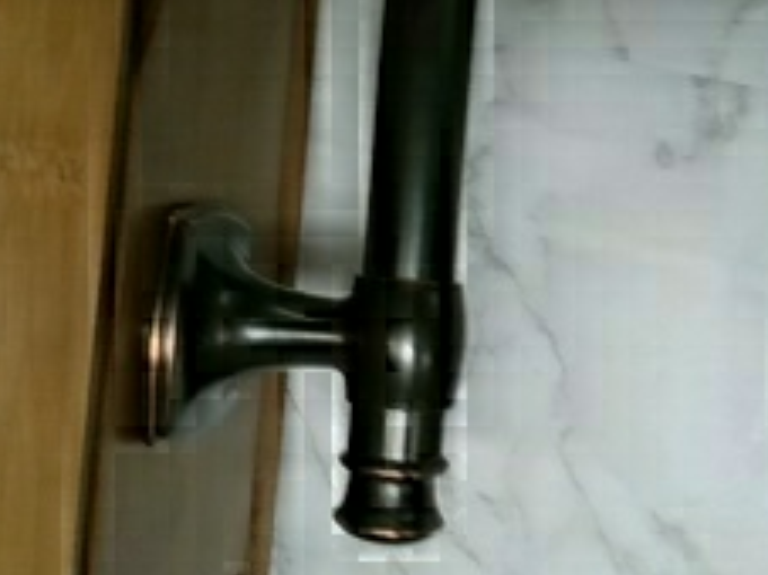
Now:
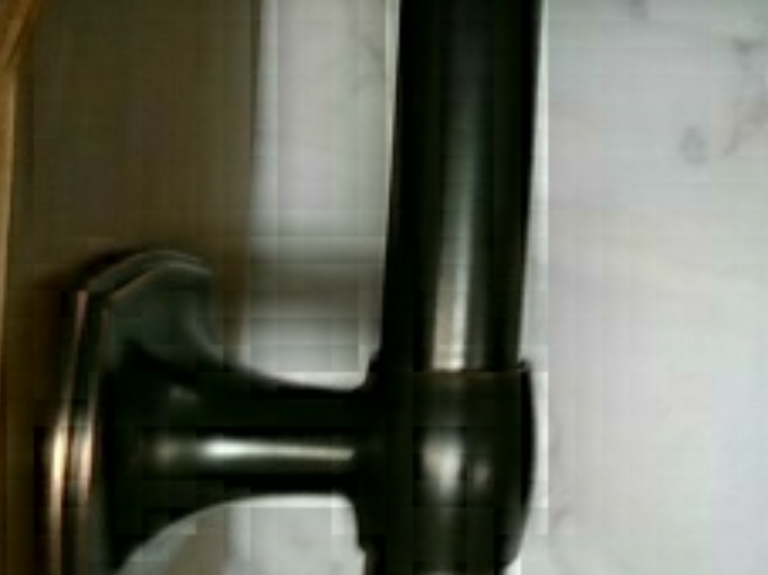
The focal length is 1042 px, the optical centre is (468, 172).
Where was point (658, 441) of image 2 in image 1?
[638, 380]
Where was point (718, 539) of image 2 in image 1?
[685, 456]
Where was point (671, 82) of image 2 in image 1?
[646, 108]
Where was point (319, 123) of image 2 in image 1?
hidden
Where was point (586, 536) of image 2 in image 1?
[584, 454]
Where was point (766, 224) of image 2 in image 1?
[718, 214]
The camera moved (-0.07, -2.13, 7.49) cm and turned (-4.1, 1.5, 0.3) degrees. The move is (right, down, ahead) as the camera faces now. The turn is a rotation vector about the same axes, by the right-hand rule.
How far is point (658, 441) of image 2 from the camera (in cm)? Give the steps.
In image 1: (638, 380)
Lens distortion: small
With the camera's turn undone = (638, 380) rotated by (4.1, -1.5, -0.3) degrees = (609, 302)
Parallax in y = 302 - 441 = -139 px
Pixels from centre = 302 - 172 = 130 px
Depth = (focal length * move down - pixels from centre * move ahead) / parallax = (1042 * (-2.13) - 130 * 7.49) / (-139) = (-2219.46 - 973.7) / (-139) = -3193.16 / (-139) = 23.0 cm
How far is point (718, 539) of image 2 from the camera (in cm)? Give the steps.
In image 1: (685, 456)
Lens distortion: small
With the camera's turn undone = (685, 456) rotated by (4.1, -1.5, -0.3) degrees = (655, 375)
Parallax in y = 375 - 539 = -164 px
Pixels from centre = 375 - 172 = 203 px
Depth = (focal length * move down - pixels from centre * move ahead) / parallax = (1042 * (-2.13) - 203 * 7.49) / (-164) = (-2219.46 - 1520.47) / (-164) = -3739.93 / (-164) = 22.8 cm
